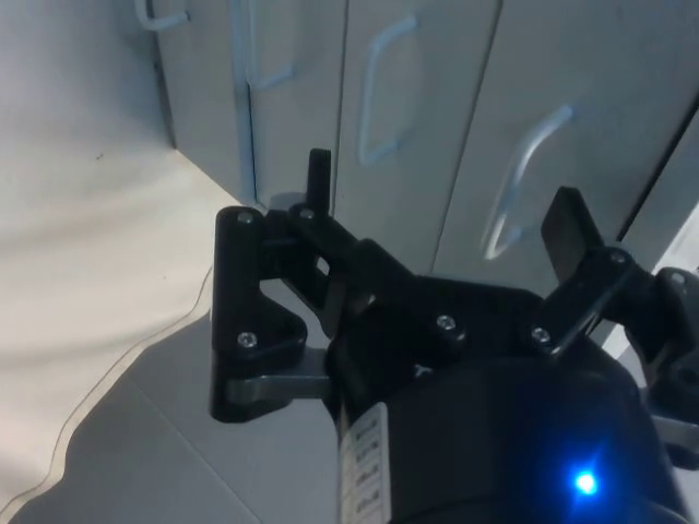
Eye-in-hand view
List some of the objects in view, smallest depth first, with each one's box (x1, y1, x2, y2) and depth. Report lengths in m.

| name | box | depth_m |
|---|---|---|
| gray drawer cabinet | [434, 0, 699, 293] | 0.237 |
| gray drawer cabinet | [335, 0, 498, 272] | 0.291 |
| gray drawer cabinet | [241, 0, 346, 207] | 0.345 |
| gray drawer cabinet | [135, 0, 256, 203] | 0.424 |

